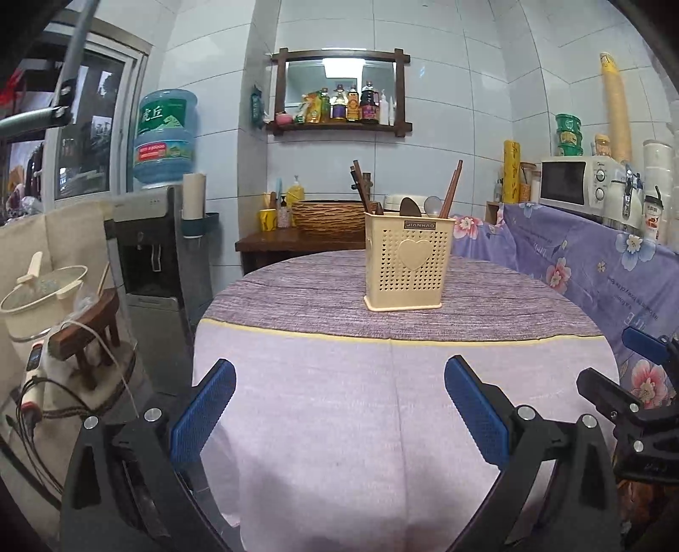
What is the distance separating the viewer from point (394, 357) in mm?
302

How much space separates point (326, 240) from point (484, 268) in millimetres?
582

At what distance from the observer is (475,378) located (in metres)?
0.085

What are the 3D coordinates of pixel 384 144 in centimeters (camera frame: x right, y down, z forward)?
(24.1, -75.9, 124.6)

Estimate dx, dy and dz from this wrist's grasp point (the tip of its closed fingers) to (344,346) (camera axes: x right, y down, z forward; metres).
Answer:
(0.006, 0.043, 0.195)

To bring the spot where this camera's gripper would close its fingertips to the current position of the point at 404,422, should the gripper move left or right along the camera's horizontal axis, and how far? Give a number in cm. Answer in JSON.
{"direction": "right", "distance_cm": 5.9}

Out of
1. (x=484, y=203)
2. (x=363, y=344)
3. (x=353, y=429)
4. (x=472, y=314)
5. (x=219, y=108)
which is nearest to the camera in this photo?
(x=353, y=429)

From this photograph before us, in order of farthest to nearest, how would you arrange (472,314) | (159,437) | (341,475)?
(472,314) > (341,475) > (159,437)

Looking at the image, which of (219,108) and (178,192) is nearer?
(178,192)

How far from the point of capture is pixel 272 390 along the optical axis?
0.804ft

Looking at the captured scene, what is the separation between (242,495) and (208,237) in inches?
43.26

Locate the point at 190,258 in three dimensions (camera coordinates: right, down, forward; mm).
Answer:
(-585, -104, 899)

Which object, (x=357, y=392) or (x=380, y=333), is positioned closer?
(x=357, y=392)

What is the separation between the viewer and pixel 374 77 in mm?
1107

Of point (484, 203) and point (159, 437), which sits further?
point (484, 203)

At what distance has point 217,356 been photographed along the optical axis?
0.290 meters

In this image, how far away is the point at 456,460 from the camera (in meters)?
0.160

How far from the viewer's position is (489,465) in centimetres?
14.6

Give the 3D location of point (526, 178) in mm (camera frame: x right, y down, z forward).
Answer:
(1002, -569, 1048)

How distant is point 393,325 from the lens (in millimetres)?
378

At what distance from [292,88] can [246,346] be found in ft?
4.773

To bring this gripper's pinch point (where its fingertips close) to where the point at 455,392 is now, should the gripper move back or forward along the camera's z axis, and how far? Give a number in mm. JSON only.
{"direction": "back", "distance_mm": 36}

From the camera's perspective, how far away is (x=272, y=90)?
1.124m

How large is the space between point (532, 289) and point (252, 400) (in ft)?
2.047

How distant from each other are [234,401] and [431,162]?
144.8 cm

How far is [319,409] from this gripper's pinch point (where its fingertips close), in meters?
0.125

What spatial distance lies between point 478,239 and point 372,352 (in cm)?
82.3
